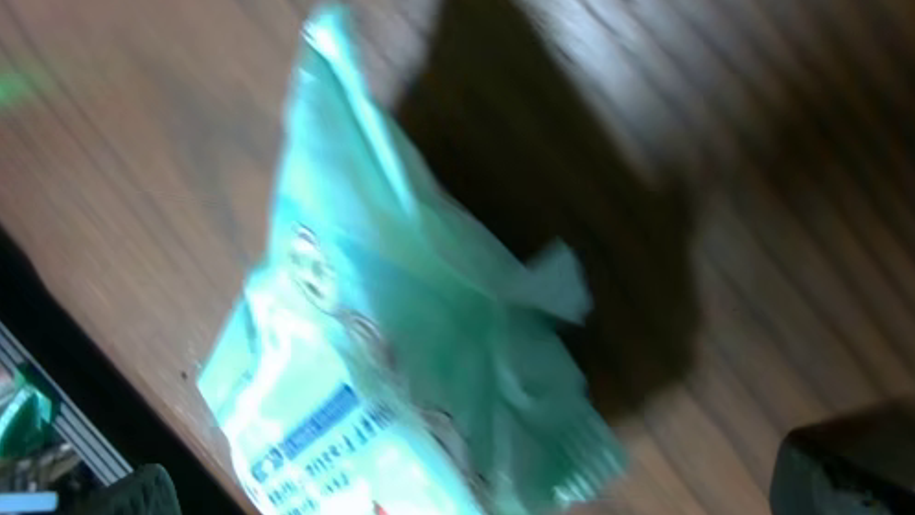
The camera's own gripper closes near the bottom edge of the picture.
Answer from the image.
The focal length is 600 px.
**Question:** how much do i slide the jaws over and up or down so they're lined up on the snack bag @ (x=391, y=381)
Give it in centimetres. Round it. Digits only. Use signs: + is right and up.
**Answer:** (-1, 2)

